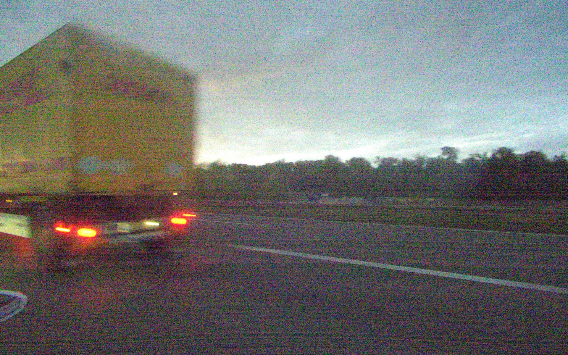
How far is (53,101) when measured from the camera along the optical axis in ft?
16.0

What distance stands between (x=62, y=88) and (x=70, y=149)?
1022 mm

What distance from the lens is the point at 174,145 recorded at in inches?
199

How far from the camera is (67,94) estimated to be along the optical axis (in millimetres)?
4641

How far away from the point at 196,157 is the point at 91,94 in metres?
1.89

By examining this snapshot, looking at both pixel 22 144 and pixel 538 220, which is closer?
pixel 22 144

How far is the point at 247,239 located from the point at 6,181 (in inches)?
216

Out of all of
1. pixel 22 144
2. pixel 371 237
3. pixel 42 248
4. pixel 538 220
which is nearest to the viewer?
pixel 22 144

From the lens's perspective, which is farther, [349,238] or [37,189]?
[349,238]

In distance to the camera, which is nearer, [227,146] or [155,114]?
[155,114]

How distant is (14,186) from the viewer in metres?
5.80

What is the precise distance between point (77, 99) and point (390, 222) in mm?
11563

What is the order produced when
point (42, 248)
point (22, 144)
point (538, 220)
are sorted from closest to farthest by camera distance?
point (22, 144) → point (42, 248) → point (538, 220)

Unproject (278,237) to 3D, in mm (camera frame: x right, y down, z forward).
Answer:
(-165, 1533, 8394)

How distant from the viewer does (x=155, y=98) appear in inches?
187

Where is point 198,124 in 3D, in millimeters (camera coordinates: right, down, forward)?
(-1635, -1069, 5553)

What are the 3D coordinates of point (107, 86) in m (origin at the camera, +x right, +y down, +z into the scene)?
(-2.44, -1.28, 4.00)

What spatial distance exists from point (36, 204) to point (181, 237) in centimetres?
336

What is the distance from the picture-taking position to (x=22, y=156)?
18.6 ft

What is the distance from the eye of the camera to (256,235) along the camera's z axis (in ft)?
29.4

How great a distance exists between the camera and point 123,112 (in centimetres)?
427

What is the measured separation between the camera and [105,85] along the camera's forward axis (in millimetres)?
3997

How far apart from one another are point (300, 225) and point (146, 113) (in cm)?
774
